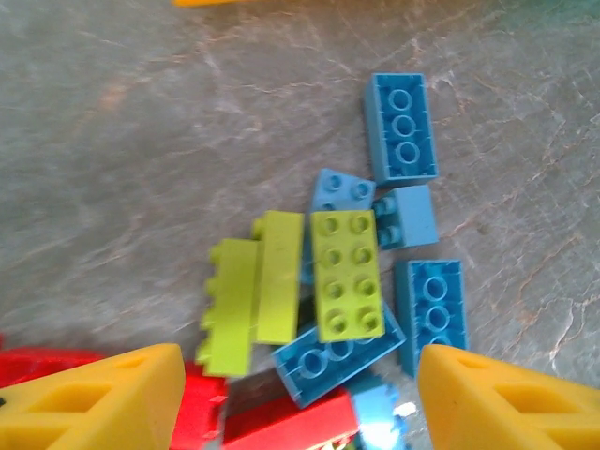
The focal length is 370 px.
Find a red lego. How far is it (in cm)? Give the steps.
Position in the image: (276, 426)
Endpoints: (224, 434), (354, 414)
Apparent size = sqrt((354 - 224)**2 + (434 - 414)**2) = 132 px
Physical size ~ 6.3 cm
Distance = focal length * physical size / apparent size = 370 * 6.3 / 132 = 17.7 cm
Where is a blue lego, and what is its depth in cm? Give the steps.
Position in the image: (397, 110)
Endpoints: (368, 132), (431, 124)
Apparent size = sqrt((431 - 368)**2 + (132 - 124)**2) = 64 px
Physical size ~ 3.6 cm
Distance = focal length * physical size / apparent size = 370 * 3.6 / 64 = 20.8 cm
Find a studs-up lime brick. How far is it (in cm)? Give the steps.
Position in the image: (344, 243)
Endpoints: (343, 211), (351, 338)
Apparent size = sqrt((351 - 343)**2 + (338 - 211)**2) = 127 px
Physical size ~ 6.2 cm
Distance = focal length * physical size / apparent size = 370 * 6.2 / 127 = 18.1 cm
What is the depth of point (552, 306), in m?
0.235
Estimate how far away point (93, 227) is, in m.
0.200
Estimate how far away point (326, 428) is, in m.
0.174
